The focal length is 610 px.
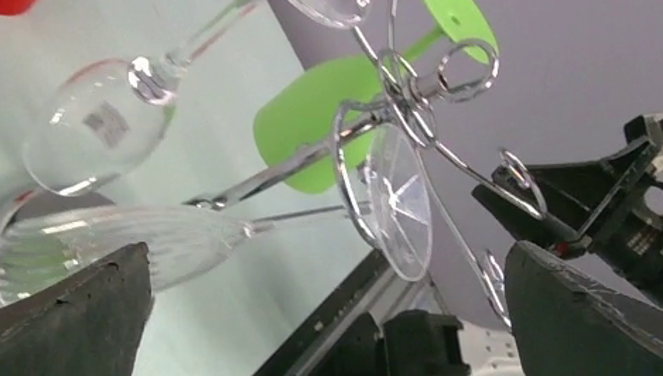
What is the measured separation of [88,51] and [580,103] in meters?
0.603

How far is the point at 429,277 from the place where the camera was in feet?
3.140

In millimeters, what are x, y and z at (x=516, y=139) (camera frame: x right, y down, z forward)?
(258, -68, 846)

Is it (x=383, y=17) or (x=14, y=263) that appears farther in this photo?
(x=383, y=17)

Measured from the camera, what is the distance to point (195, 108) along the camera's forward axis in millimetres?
675

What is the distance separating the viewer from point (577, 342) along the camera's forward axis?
104mm

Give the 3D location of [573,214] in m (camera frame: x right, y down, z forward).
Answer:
(0.192, 0.021, 0.481)

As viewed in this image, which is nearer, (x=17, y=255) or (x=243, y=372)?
(x=17, y=255)

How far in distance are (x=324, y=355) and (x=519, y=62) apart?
18.14 inches

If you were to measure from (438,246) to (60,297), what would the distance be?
0.865 meters

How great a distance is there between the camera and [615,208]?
1.570ft

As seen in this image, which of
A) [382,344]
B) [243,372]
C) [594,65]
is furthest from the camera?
[594,65]

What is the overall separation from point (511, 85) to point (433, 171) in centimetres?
17.0

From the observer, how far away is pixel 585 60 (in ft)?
2.558

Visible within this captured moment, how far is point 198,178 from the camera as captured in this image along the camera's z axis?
639mm

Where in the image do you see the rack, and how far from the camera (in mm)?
[393,89], 308 mm

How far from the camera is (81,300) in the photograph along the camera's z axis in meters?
0.107

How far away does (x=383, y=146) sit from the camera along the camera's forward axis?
0.984 feet

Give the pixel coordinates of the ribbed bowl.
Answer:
[123,242]
